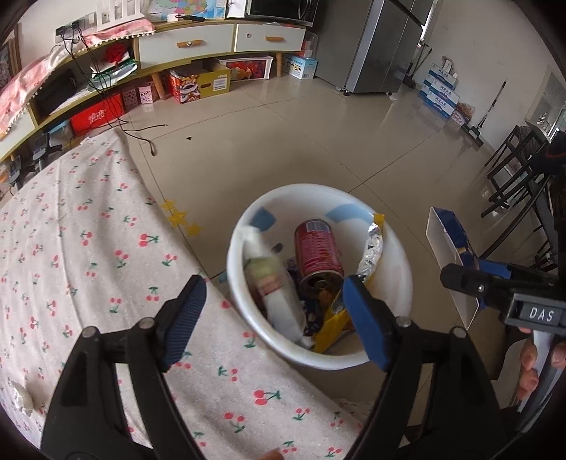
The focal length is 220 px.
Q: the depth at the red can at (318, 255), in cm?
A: 22.2 centimetres
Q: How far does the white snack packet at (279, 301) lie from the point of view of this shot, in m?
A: 0.161 metres
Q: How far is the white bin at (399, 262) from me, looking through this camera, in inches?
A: 8.1 inches
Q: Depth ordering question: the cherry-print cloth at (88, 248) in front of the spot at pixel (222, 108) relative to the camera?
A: yes
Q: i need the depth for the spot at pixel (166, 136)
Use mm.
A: 708 millimetres
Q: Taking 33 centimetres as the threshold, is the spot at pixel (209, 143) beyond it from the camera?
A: yes
